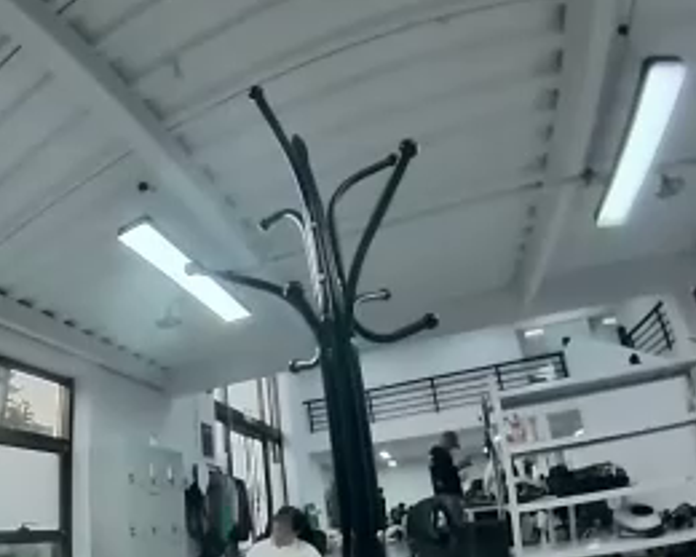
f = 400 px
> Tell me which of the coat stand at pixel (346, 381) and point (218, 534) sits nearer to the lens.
coat stand at pixel (346, 381)
